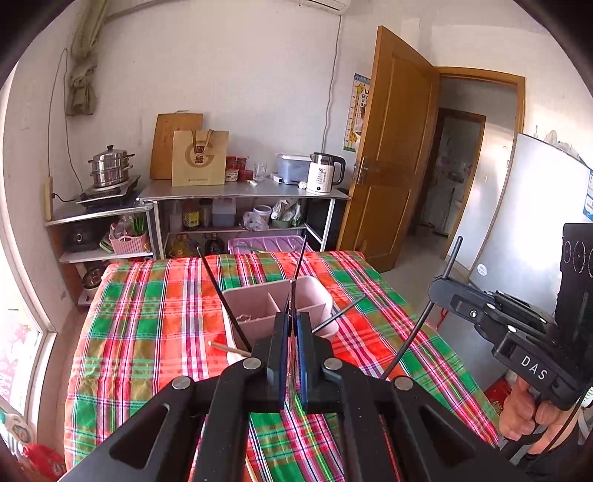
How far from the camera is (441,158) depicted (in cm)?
276.7

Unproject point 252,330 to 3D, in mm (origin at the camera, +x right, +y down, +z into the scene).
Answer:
(-55, 93, 287)

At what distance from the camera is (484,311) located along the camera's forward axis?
106 mm

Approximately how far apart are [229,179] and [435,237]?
3.380 metres

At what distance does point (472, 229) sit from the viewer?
2138 millimetres

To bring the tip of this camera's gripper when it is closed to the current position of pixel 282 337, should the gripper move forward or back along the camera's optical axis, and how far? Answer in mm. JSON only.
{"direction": "back", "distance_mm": 34}

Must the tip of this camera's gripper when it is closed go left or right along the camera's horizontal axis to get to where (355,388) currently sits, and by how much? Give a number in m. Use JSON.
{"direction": "right", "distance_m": 0.021}

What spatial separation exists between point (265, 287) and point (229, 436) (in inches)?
11.06

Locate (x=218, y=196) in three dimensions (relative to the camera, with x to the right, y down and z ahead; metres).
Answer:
(-0.372, -0.314, 1.061)

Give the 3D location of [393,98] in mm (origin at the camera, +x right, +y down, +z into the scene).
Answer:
(641, -1034, 1093)

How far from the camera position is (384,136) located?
1230mm

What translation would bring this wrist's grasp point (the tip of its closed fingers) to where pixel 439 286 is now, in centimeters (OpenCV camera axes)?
(10.2, -1.6, 0.5)

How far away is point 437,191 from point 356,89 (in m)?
2.502

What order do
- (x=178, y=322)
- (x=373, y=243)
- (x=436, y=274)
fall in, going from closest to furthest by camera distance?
(x=178, y=322) < (x=373, y=243) < (x=436, y=274)

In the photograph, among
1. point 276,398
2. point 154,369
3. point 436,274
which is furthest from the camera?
point 436,274

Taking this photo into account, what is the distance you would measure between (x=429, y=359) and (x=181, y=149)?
1.342 m

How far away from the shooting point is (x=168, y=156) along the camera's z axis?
3.846 feet

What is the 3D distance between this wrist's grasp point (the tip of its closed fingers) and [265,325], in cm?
17.5

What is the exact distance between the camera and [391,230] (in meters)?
1.774

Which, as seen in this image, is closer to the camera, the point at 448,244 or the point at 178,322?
the point at 178,322

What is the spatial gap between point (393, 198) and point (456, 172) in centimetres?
268.3

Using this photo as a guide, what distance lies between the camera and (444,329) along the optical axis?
0.973 meters

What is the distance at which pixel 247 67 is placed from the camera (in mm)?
1079

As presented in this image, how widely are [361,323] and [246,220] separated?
1.217 m

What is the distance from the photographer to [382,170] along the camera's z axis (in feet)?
4.500

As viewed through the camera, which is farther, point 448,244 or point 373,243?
point 448,244

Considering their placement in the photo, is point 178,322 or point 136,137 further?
point 136,137
